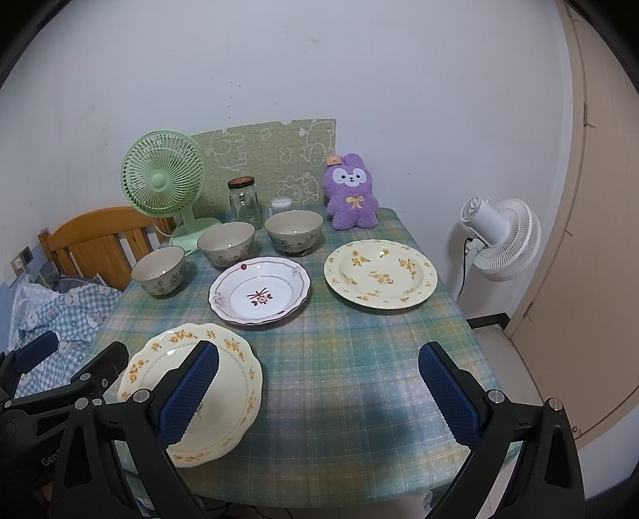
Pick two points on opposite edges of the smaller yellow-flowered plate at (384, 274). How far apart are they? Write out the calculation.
True span ≈ 20.7 cm
Edge pixels: (324, 267), (437, 280)
Apparent span = √((437 - 324)² + (280 - 267)²) = 114 px
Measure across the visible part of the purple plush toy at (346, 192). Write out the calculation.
True span ≈ 12.0 cm
Edge pixels: (327, 196), (372, 189)
Apparent span = √((372 - 327)² + (196 - 189)²) = 46 px
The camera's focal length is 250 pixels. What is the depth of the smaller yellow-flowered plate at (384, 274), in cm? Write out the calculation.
Distance from the camera = focal length · true span / apparent span = 250 · 20.7 / 114 = 45.4 cm
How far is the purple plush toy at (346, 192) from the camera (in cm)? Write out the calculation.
Distance from the camera = focal length · true span / apparent span = 250 · 12.0 / 46 = 65.2 cm
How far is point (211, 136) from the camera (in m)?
0.60
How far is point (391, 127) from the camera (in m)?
0.61
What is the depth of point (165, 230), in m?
0.72
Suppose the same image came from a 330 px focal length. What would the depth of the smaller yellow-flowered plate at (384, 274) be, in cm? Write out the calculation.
Distance from the camera = focal length · true span / apparent span = 330 · 20.7 / 114 = 59.9 cm
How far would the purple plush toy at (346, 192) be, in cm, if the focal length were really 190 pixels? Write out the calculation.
Distance from the camera = focal length · true span / apparent span = 190 · 12.0 / 46 = 49.6 cm
